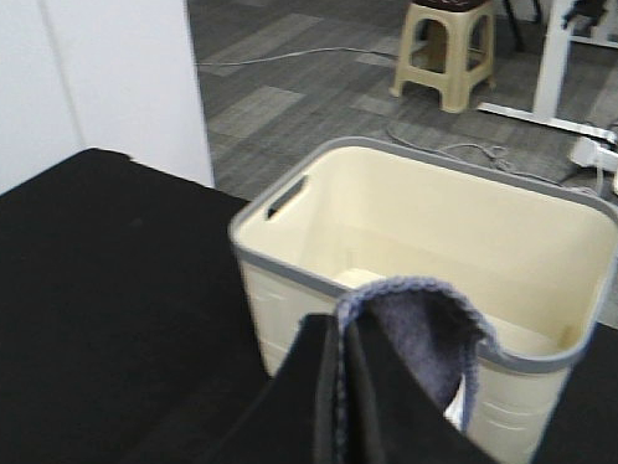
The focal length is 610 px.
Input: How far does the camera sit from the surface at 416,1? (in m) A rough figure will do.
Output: Approx. 2.57 meters.
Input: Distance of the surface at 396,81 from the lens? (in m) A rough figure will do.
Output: Approx. 2.75 meters.
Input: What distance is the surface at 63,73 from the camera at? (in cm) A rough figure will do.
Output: Approx. 109 centimeters.
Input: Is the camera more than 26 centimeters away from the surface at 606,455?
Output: Yes.
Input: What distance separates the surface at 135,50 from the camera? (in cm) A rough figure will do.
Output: Approx. 123 centimeters.
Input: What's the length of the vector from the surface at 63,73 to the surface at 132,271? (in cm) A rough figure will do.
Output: Approx. 43 centimeters.
